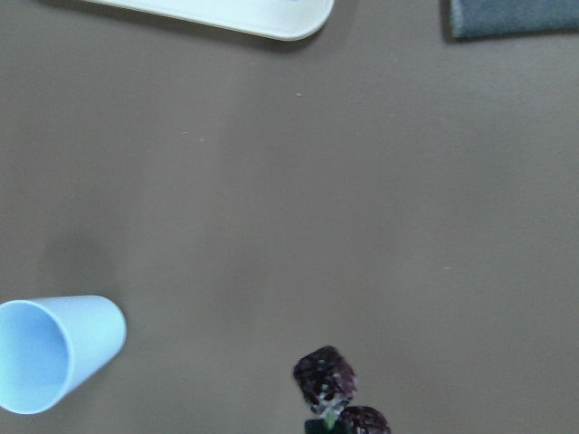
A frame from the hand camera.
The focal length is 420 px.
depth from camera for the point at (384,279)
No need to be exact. 32 cm
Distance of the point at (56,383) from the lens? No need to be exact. 31 cm
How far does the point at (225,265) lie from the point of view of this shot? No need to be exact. 34 cm
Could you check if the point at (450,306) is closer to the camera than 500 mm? yep
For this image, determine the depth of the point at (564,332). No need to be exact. 29 cm
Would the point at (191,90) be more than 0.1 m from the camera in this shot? yep
